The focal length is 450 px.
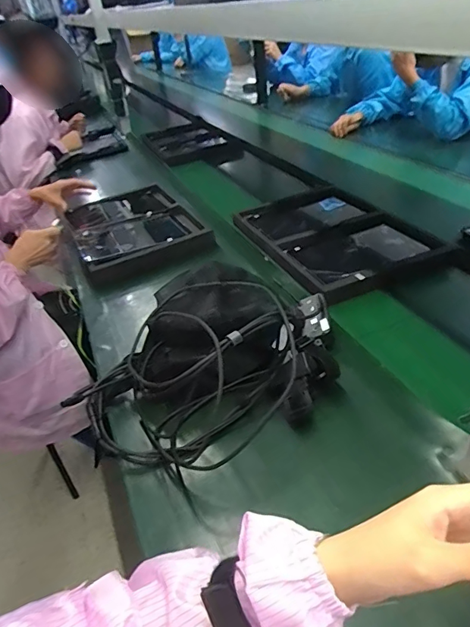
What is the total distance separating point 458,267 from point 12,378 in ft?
3.26

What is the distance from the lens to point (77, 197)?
1.26 metres

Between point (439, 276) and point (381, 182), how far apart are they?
1020mm

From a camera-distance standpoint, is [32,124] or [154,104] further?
[154,104]

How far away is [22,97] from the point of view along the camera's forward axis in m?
1.48

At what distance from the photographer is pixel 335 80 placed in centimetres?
216.3

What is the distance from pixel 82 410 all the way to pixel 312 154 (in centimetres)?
122.7

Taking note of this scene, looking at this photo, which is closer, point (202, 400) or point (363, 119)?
point (202, 400)

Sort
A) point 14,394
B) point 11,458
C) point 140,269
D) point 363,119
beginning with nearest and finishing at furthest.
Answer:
1. point 140,269
2. point 14,394
3. point 11,458
4. point 363,119

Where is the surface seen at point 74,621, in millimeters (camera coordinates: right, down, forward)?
(-112, 216, 315)

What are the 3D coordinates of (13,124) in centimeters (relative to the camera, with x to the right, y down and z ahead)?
(-74.2, -63.2, 150.5)

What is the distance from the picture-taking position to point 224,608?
30.6 centimetres

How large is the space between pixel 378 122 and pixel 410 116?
0.420ft

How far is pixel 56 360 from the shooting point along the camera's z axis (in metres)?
1.08

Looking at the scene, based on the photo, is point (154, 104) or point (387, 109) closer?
point (387, 109)

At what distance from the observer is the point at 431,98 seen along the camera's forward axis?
56.95 inches

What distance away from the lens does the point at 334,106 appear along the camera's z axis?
6.958 ft

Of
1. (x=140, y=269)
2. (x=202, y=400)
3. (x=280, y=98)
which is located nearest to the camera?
(x=202, y=400)

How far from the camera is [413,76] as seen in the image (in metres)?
1.49

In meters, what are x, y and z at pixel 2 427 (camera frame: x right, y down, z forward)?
(-0.592, 0.290, 1.147)

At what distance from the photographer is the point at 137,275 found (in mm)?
973

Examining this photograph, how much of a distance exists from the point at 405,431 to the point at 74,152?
1.66 metres

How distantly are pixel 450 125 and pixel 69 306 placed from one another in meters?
1.28
